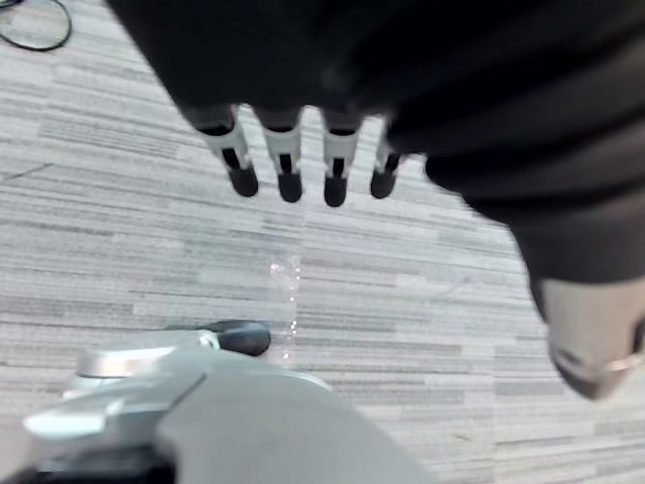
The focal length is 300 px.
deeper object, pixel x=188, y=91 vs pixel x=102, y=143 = Pixel x=102, y=143
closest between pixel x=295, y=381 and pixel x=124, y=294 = Pixel x=295, y=381
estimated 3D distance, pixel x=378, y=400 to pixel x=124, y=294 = 49.8 centimetres
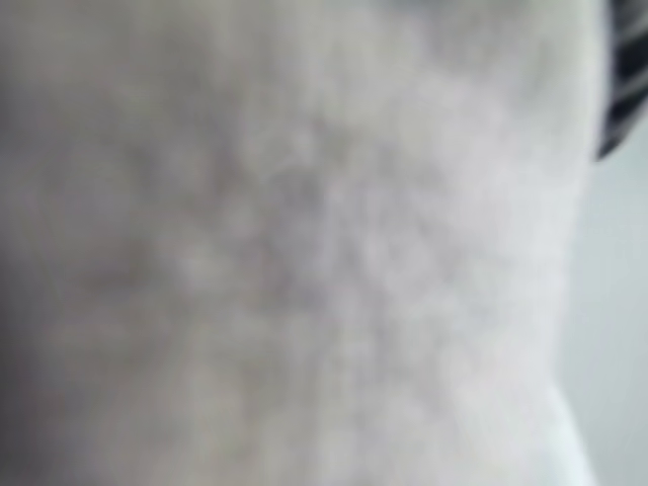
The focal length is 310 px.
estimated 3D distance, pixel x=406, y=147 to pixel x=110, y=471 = 8.1 centimetres
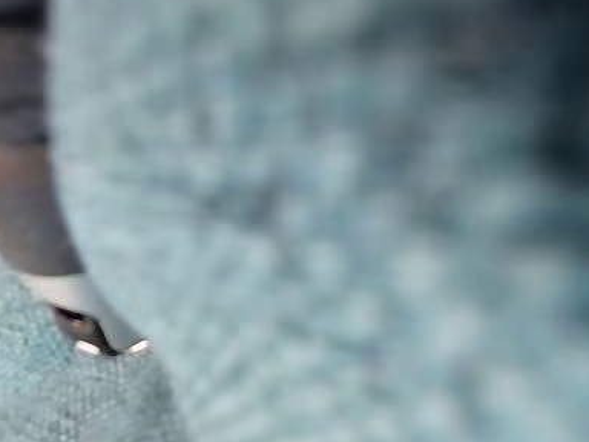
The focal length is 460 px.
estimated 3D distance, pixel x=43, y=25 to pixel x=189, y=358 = 5.6 centimetres
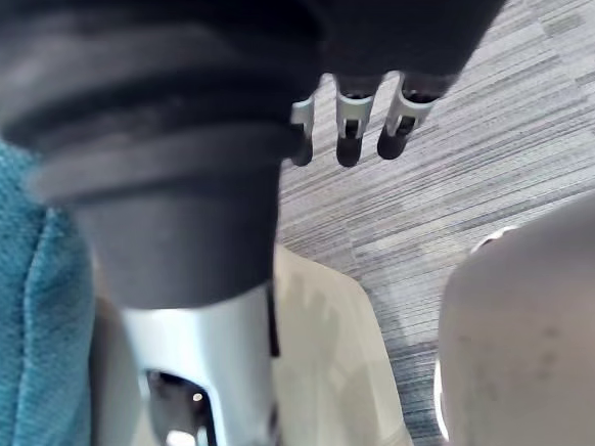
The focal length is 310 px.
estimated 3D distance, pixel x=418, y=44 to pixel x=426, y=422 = 58.4 centimetres
